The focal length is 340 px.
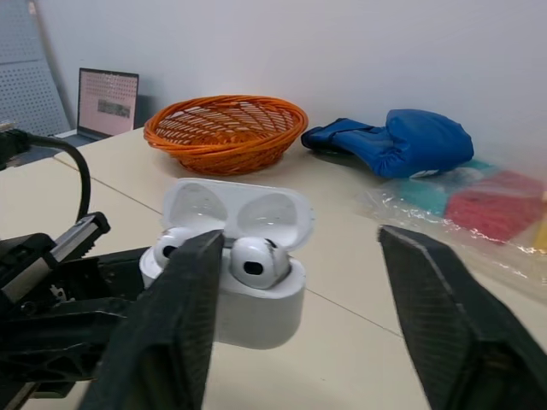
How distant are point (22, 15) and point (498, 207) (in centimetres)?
150.2

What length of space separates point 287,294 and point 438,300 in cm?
4.3

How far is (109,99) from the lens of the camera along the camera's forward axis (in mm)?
966

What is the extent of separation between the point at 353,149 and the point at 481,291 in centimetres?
49.1

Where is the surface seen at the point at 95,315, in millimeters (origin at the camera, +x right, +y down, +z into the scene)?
(-57, 35, 105)

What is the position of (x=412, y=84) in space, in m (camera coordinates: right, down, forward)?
(0.229, -0.201, 0.551)

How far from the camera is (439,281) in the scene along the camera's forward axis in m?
0.07

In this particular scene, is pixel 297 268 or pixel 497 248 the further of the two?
pixel 497 248

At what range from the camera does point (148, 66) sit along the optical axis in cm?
91.9

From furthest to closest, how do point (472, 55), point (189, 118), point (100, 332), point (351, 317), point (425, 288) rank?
point (189, 118) → point (472, 55) → point (351, 317) → point (100, 332) → point (425, 288)

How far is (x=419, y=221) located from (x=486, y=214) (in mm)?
77

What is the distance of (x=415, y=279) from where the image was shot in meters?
0.08

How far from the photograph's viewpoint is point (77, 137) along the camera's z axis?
1.04 meters

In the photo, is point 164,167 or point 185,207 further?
point 164,167

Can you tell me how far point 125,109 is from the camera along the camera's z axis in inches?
36.67

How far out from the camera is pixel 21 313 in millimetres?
122

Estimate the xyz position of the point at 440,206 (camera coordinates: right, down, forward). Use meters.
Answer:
(0.214, 0.001, 0.428)

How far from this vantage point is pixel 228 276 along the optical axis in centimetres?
10.1

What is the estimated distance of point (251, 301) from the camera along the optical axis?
0.10 m

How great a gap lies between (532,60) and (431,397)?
55.0 centimetres

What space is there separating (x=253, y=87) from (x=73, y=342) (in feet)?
2.30

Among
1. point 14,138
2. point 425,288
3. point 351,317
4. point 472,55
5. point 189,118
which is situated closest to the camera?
point 425,288

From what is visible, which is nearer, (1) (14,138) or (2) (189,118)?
(1) (14,138)
